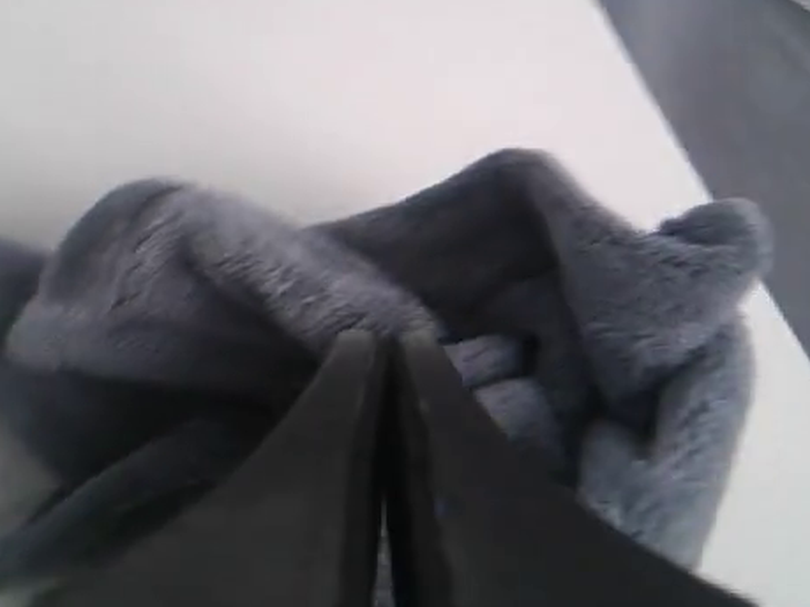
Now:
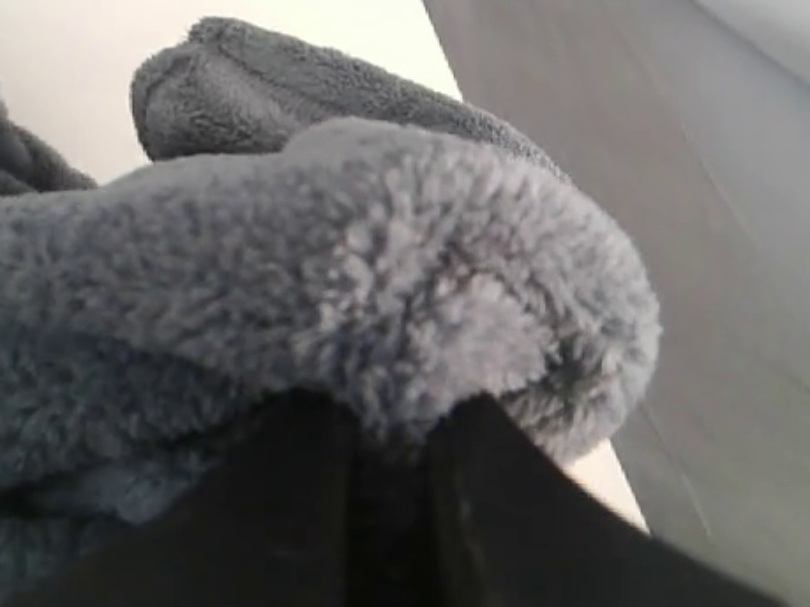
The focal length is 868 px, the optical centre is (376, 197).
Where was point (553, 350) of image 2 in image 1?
moved
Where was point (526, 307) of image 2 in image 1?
moved
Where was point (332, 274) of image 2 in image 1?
moved
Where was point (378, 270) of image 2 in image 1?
moved
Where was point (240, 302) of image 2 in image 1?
moved
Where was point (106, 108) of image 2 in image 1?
hidden
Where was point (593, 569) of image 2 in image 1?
on the gripper
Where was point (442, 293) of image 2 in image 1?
moved
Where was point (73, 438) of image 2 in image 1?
moved
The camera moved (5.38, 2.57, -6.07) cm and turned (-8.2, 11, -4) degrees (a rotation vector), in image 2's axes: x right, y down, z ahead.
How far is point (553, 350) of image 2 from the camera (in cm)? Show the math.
In image 1: it moved, so can't triangulate
Depth ≈ 10.1 cm
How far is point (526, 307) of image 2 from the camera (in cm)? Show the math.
In image 1: it moved, so can't triangulate
Depth ≈ 9.9 cm
